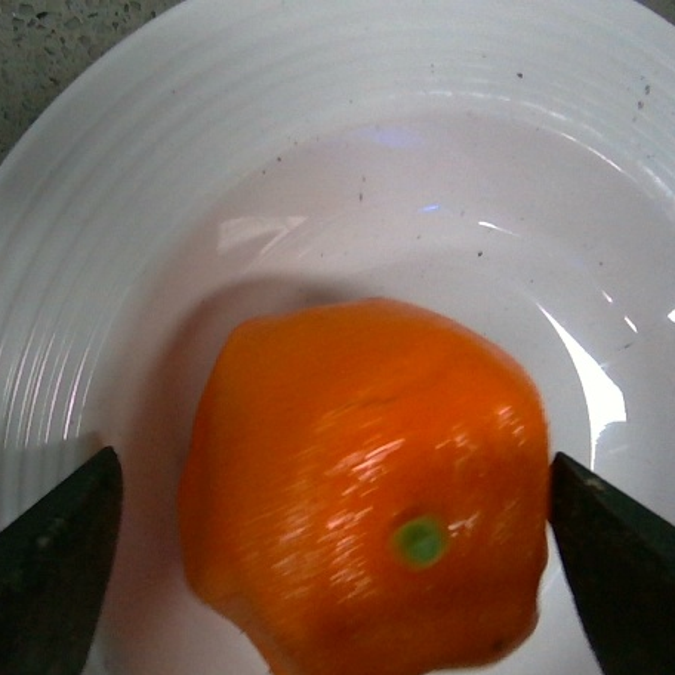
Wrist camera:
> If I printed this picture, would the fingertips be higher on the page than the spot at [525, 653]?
yes
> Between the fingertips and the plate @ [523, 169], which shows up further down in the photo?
the fingertips
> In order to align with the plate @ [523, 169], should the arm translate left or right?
right
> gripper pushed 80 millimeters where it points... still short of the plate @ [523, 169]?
no
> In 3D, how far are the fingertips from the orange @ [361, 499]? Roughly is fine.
around 19 millimeters
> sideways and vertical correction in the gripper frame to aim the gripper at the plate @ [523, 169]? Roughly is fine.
right by 48 millimeters and up by 38 millimeters
